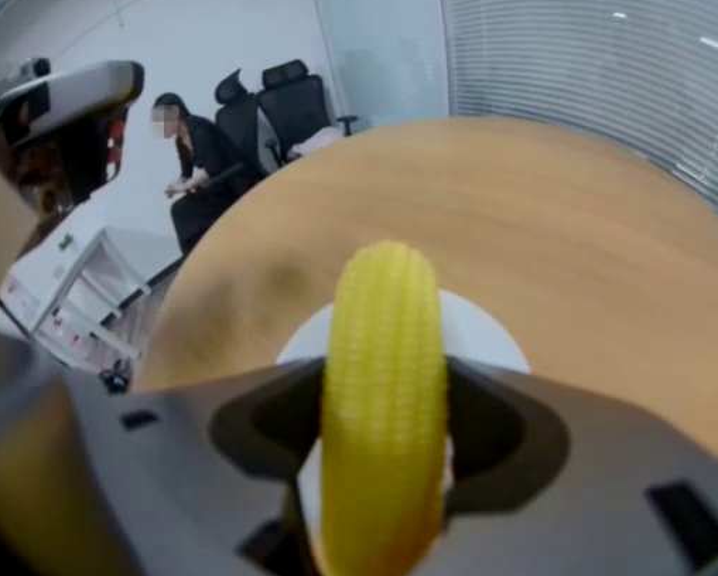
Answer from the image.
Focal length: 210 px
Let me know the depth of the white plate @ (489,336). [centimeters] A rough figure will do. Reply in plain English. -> The depth is 11 cm.
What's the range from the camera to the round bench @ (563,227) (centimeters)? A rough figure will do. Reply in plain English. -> Roughly 15 cm.
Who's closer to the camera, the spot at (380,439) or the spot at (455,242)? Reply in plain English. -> The spot at (380,439) is in front.
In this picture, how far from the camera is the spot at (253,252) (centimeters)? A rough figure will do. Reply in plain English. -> It's roughly 24 cm from the lens.
